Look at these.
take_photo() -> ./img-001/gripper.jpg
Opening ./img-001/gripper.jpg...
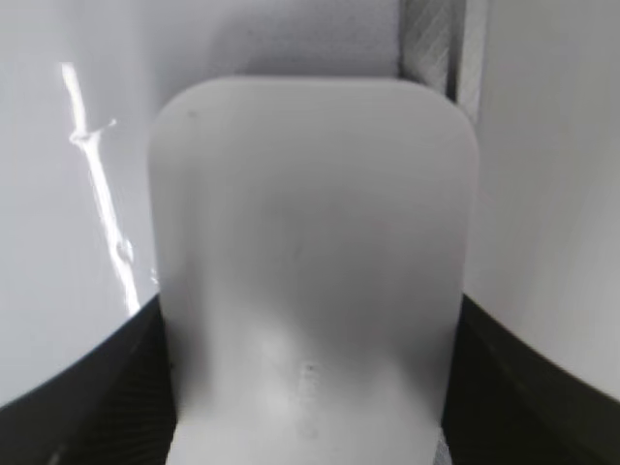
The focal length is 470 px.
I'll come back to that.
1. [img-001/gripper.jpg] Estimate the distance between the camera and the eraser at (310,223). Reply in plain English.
It's roughly 9.3 cm from the lens.
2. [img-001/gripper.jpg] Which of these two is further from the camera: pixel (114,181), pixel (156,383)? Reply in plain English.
Pixel (114,181) is further away.
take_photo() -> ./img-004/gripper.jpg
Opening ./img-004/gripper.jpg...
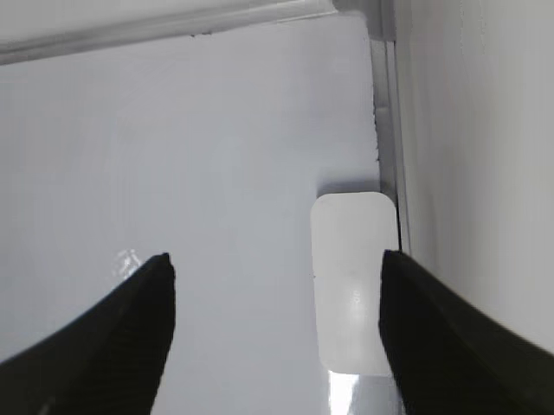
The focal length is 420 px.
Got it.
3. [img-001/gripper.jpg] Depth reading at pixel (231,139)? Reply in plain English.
8.9 cm, roughly.
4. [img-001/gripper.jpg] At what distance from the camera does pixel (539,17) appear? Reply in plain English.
It's about 10.5 cm away.
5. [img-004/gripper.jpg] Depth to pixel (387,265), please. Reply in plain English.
I'd estimate 11.1 cm.
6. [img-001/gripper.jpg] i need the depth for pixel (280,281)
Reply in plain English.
Its depth is about 9.6 cm.
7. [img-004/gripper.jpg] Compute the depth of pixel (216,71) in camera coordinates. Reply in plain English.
Roughly 35.1 cm.
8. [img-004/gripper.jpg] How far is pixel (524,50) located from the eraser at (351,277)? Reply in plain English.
Best guess: 20.5 cm.
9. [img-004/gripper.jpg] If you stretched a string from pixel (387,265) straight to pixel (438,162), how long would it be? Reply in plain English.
Roughly 23.1 cm in a straight line.
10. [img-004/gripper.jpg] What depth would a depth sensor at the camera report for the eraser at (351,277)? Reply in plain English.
Estimated at 32.7 cm.
